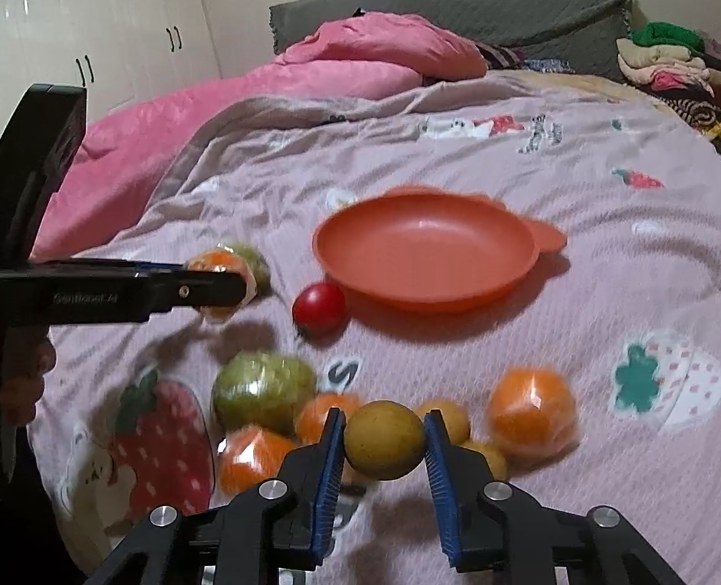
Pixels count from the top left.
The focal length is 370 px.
Q: Is the plate at (424, 249) at a shallower depth than the small yellow-brown fruit at (384, 440)? Format: JSON
A: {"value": false}
Q: Is the surface at (497, 235) at a shallower depth than the surface at (290, 129)? Format: JSON
A: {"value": true}
Q: Is the surface at (633, 147) at a shallower depth than the surface at (84, 467)? Format: JSON
A: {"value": false}
Q: Is the surface at (545, 123) at a shallower depth than the surface at (393, 471)? Format: JSON
A: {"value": false}
